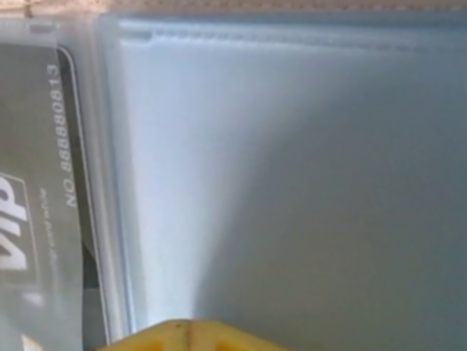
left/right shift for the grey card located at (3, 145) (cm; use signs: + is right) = -3.9
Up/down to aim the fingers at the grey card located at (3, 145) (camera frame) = up
